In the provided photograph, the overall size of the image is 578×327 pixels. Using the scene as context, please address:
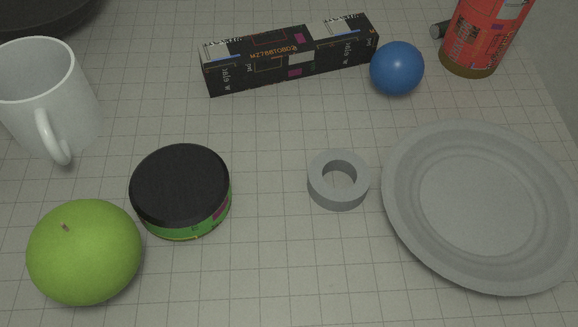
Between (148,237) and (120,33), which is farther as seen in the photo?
(120,33)

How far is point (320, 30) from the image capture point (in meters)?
0.476

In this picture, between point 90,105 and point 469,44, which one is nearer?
point 90,105

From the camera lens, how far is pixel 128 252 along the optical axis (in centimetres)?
31.7

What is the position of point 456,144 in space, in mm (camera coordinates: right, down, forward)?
(165, -19, 431)

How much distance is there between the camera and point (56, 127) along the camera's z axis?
1.277ft

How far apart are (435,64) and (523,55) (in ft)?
0.360

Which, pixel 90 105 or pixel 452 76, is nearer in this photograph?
pixel 90 105

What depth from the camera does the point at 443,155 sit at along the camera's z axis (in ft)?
1.403

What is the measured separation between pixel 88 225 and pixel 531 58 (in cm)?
164.3

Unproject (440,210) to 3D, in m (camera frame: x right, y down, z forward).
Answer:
(0.137, 0.043, 0.396)

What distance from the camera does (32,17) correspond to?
0.527 meters

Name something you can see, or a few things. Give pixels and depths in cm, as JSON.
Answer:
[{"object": "box", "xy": [287, 54], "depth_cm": 45.3}, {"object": "mug", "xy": [58, 105], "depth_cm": 37.6}, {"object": "ball", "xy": [397, 68], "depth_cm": 43.4}]

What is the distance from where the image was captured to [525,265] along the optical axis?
0.362 metres

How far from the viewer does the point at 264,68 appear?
0.457 m

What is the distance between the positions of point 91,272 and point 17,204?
15.0 centimetres

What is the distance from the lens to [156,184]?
1.203 ft

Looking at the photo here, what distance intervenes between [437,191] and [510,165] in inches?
3.15
